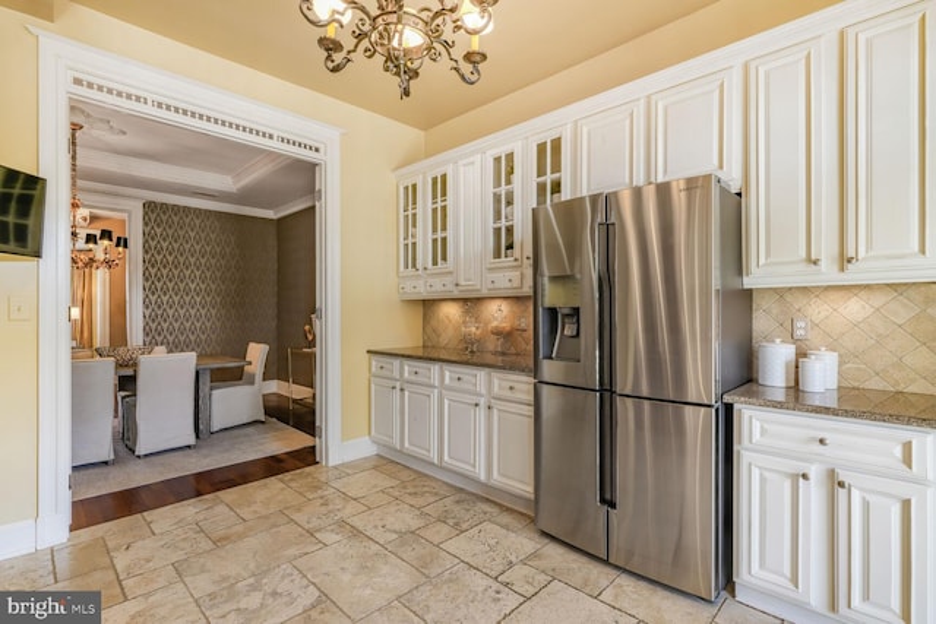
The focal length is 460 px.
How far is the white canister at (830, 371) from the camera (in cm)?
213.3
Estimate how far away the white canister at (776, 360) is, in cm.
219.3
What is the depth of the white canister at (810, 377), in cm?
206.1
